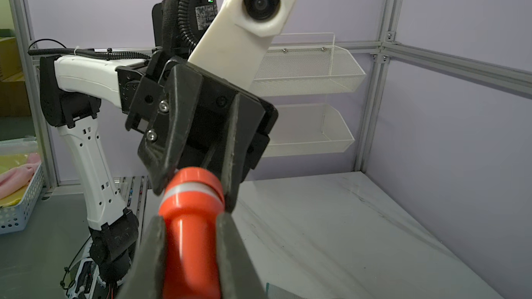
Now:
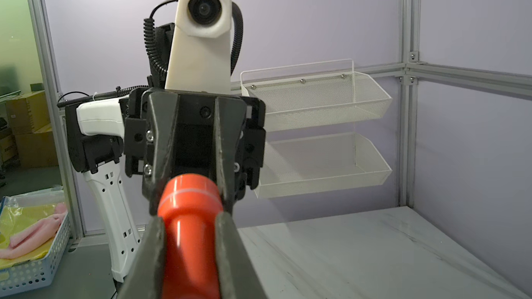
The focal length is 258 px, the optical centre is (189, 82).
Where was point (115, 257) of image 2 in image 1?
[92, 207]
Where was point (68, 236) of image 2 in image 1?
[42, 185]
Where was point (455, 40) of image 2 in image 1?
[431, 23]
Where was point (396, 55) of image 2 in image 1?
[375, 33]
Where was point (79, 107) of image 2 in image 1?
[59, 60]
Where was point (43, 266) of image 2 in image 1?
[17, 212]
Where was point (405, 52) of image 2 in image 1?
[383, 31]
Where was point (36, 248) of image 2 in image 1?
[8, 195]
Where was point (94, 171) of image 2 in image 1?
[71, 126]
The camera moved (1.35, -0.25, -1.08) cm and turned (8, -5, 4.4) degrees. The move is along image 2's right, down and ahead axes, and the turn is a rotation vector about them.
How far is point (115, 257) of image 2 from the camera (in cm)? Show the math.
Match in image 1: (92, 207)
Lens distortion: small, but non-square pixels can throw off triangulation
Depth by eye: about 47.3 cm
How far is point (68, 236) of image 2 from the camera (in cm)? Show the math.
Match in image 1: (42, 185)
Lens distortion: small, but non-square pixels can throw off triangulation
Depth by eye: about 79.6 cm
